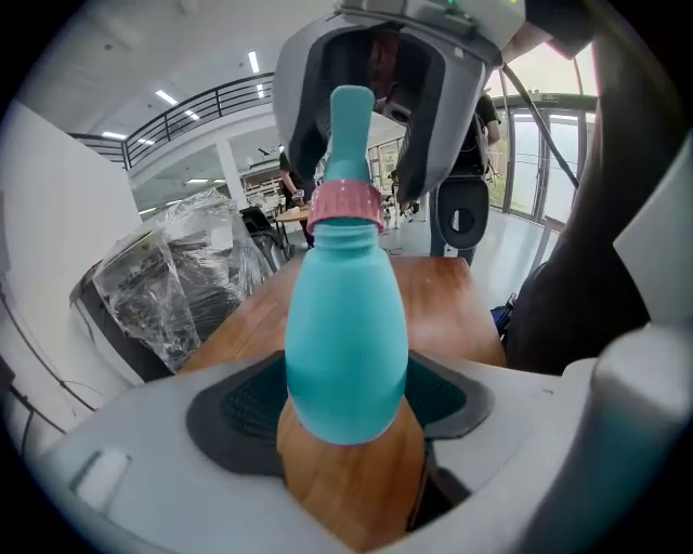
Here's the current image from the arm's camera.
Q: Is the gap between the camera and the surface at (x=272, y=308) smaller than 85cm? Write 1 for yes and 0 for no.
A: 1
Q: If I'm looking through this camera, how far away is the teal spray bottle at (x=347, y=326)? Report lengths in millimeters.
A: Approximately 56mm.
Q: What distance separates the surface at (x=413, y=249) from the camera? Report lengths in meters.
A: I'd estimate 2.140m.
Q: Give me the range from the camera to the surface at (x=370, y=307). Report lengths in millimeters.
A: 58mm or so.
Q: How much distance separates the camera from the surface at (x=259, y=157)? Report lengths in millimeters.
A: Looks like 3283mm.
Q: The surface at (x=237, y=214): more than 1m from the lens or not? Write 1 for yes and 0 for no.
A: 0
